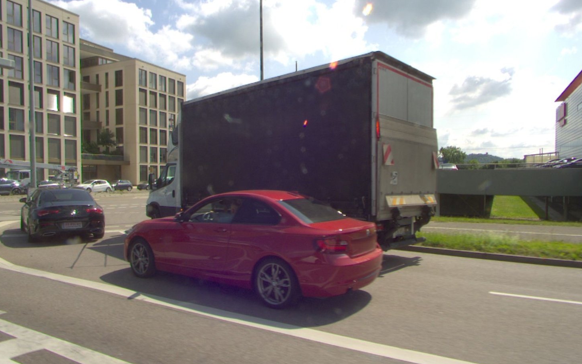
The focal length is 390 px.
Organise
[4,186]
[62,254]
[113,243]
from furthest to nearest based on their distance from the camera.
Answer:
[4,186] > [113,243] > [62,254]

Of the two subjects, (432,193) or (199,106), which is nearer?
(432,193)

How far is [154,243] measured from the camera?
6.06m

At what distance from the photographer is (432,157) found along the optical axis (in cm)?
829

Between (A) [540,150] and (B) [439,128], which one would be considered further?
(A) [540,150]

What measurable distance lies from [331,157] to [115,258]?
478 centimetres

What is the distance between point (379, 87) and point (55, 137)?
6314 cm

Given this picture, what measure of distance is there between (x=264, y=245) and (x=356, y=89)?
3.65m

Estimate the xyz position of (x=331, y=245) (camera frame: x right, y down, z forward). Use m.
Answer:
(0.47, 0.71, 4.60)

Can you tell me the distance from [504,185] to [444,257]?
47.0 ft

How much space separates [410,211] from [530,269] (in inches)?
95.3

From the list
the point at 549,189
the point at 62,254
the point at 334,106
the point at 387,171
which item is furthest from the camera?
the point at 549,189

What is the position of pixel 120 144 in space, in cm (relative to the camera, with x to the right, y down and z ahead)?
(-3310, -692, 7430)

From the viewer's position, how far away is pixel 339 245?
4.65m

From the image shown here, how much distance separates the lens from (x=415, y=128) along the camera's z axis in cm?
775

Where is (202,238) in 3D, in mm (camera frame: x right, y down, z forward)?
(-1269, 774, 5541)

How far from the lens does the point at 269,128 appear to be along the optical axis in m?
8.66

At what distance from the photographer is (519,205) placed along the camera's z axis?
129ft

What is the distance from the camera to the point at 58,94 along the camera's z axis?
2287 inches

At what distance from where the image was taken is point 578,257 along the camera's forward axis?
7819 mm

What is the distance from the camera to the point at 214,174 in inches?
392

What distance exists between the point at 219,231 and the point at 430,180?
4828 mm

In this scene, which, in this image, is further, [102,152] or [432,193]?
[102,152]
